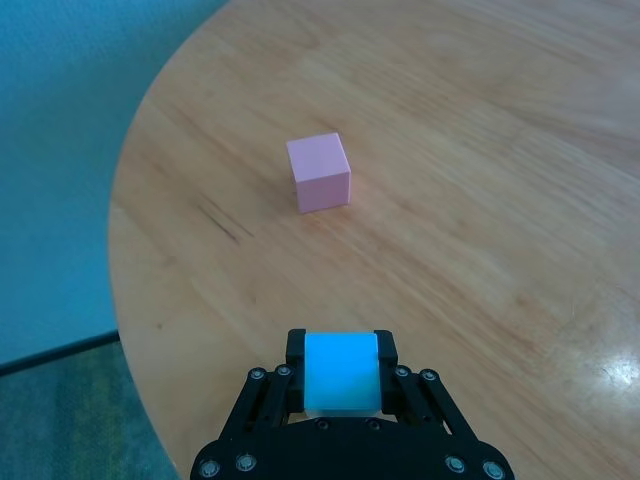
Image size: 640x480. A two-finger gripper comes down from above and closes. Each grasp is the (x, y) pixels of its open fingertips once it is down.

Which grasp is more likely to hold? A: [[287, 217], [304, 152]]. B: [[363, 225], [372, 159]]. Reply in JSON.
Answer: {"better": "A", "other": "slips"}

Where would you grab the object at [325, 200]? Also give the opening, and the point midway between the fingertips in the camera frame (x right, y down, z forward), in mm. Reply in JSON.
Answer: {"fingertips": [[275, 191], [362, 174]], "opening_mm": 52, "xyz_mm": [2, -36, 234]}

